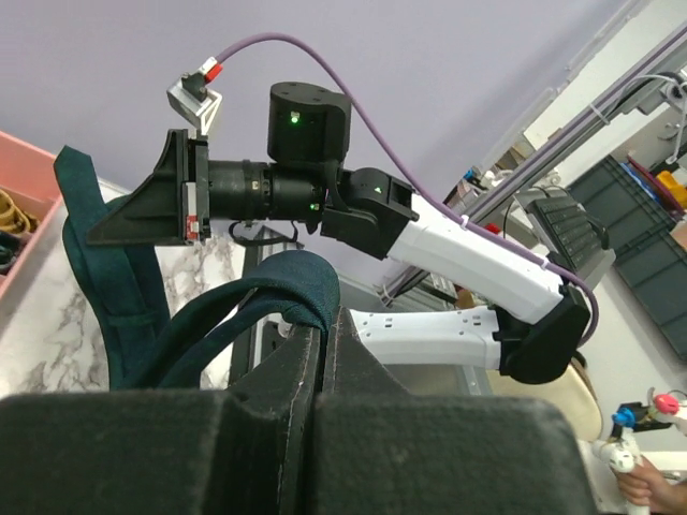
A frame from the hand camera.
What is the depth value of point 537,143?
1: 9.8 ft
2: 20.2 ft
1
Which of these is closer to the viewer: point 386,202 or point 630,132?
1: point 630,132
2: point 386,202
2
What's farther from the viewpoint: point 609,165 or point 155,232?
1: point 609,165
2: point 155,232
1
Estimate the distance from the camera to point 627,134.
1: 15.4 ft
2: 8.2 ft
2
Tell me how far it is between point 148,136 and point 537,143.
1: 9.7 ft
2: 14.0 ft
1
